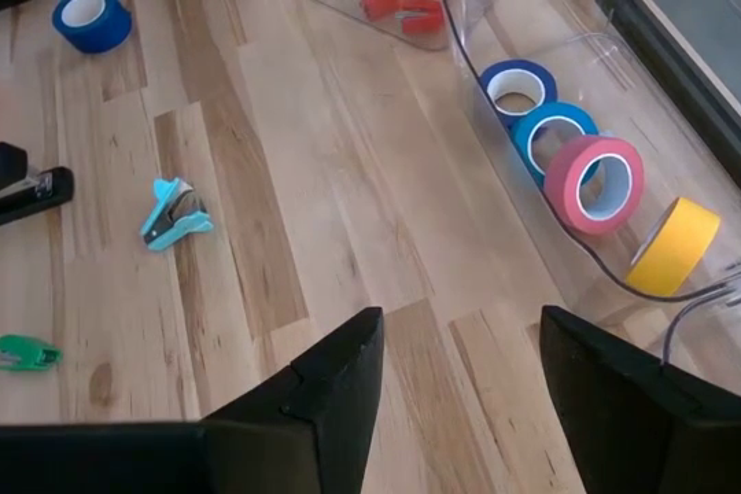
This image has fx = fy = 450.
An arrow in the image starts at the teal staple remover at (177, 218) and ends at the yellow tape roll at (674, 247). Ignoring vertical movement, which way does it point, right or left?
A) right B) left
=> A
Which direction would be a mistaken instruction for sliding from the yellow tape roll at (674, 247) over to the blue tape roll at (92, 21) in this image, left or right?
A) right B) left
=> A
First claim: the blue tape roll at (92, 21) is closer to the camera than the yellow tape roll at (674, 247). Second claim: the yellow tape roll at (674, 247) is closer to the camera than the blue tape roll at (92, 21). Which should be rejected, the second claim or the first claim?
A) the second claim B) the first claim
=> B
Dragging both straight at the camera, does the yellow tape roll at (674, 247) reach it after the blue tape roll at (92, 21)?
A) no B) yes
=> A
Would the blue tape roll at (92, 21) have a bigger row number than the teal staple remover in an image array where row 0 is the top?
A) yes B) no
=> B
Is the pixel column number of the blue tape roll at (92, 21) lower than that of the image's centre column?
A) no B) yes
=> B
